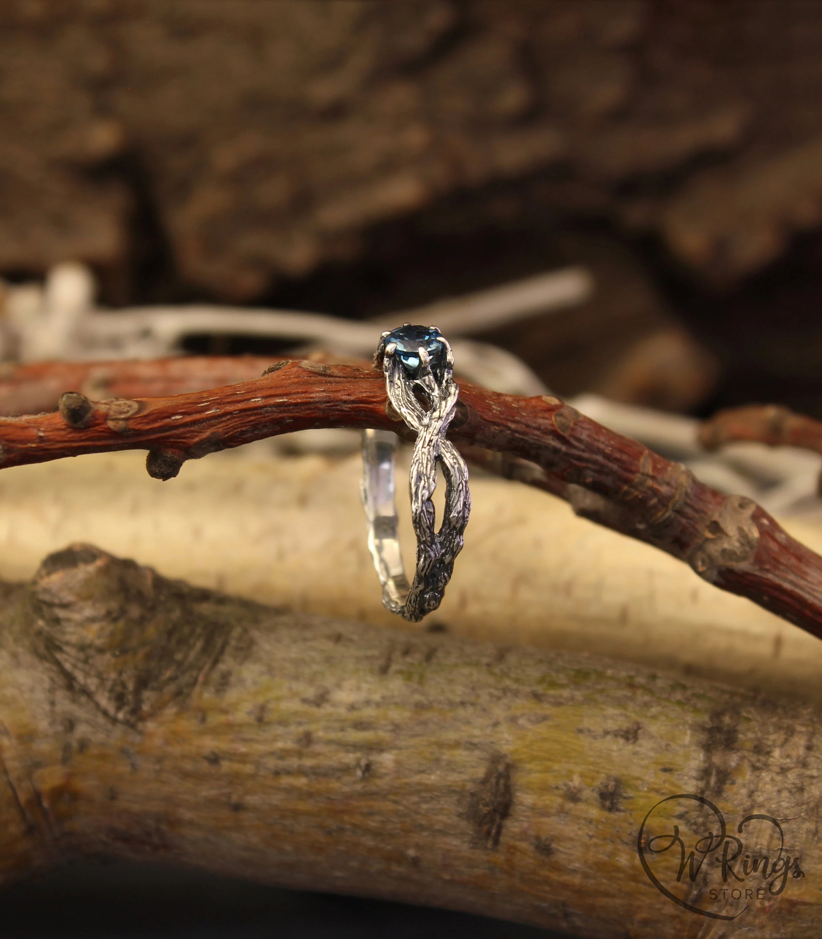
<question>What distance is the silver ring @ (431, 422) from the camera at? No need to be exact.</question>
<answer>10 centimetres</answer>
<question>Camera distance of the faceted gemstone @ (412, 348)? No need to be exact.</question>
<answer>11 centimetres</answer>
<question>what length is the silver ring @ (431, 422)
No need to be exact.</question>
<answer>2 centimetres</answer>
